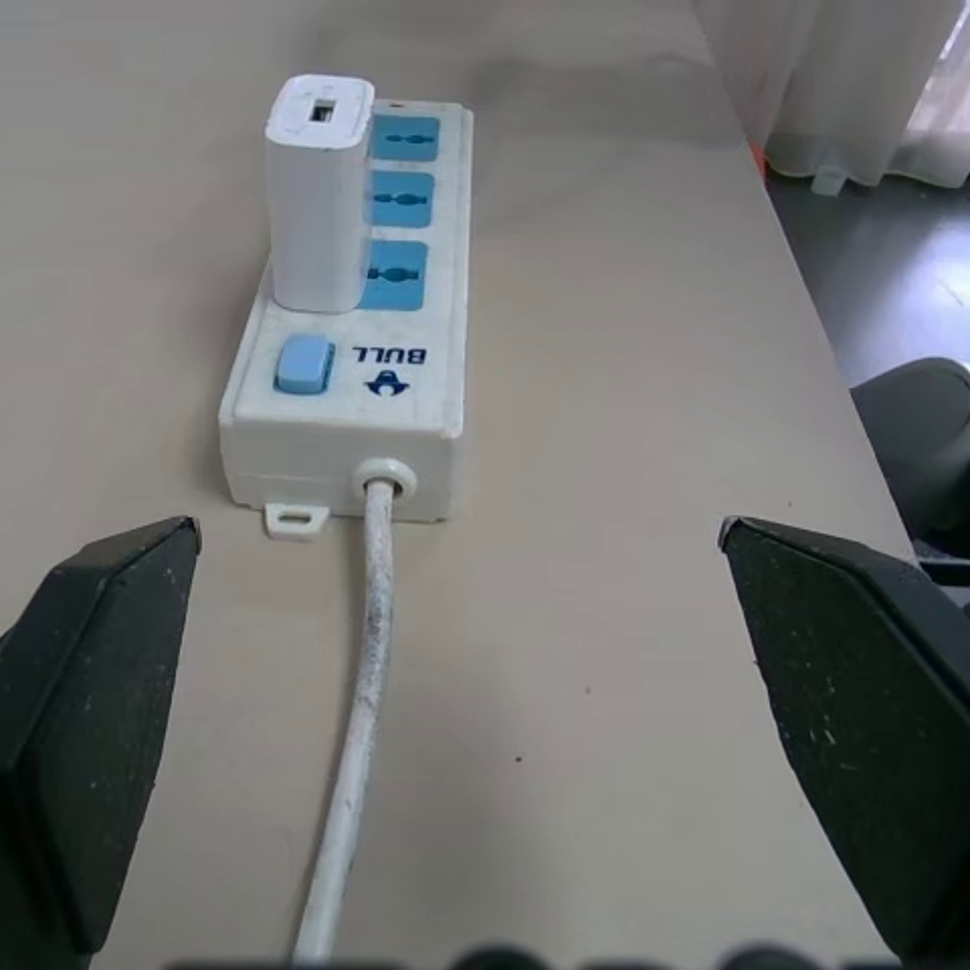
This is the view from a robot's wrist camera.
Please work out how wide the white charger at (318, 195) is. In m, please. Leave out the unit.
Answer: 0.023
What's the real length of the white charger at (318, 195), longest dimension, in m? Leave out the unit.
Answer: 0.055
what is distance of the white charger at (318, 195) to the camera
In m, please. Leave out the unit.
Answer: 0.178
